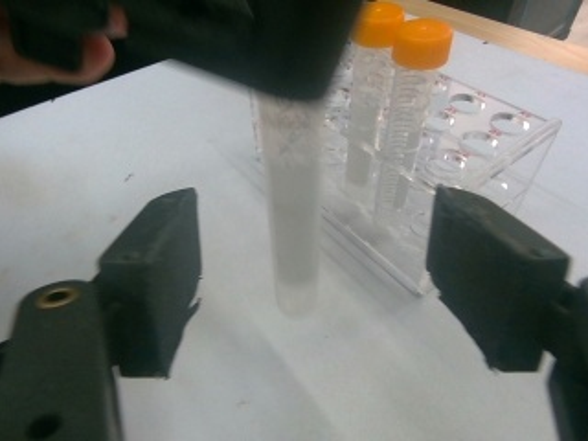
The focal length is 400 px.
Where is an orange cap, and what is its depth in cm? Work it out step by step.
Position in the image: (423, 39)
Edges: (396, 39), (449, 48)
Size in pixels = √((449 − 396)² + (48 − 39)²) = 54 px
Real size ≈ 1.9 cm
Depth = focal length × real size / size in pixels = 400 × 1.9 / 54 = 14.1 cm
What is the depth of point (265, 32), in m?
0.065
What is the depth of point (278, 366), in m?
0.188
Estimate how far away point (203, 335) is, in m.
0.200
